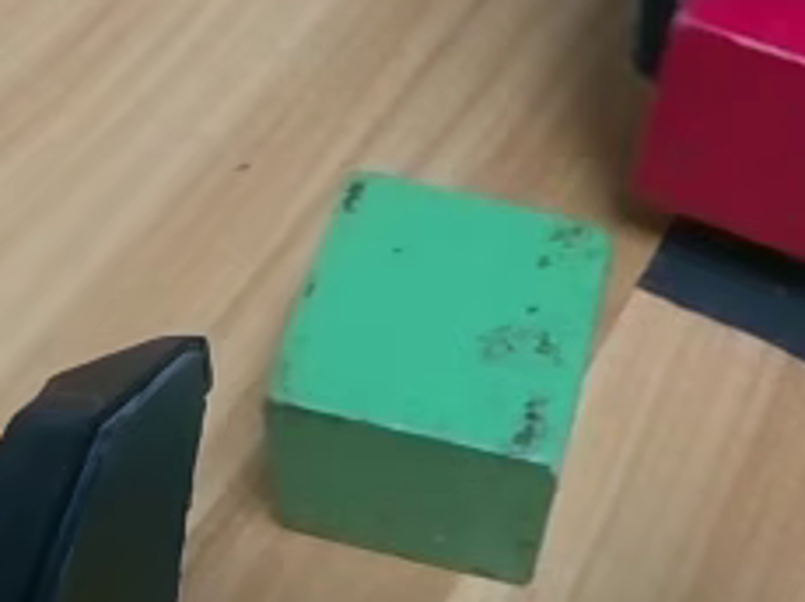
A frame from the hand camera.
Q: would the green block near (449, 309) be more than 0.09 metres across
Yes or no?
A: no
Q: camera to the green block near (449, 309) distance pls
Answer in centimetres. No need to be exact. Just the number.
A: 18
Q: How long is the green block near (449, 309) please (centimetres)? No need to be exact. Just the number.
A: 5
